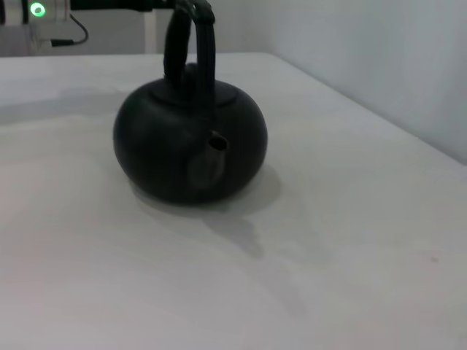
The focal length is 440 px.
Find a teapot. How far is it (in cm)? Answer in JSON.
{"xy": [191, 149], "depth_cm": 32.1}
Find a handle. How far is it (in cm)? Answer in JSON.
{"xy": [206, 62], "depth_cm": 31.8}
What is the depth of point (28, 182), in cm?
38.4
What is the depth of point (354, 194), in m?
0.403
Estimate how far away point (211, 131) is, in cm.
32.7
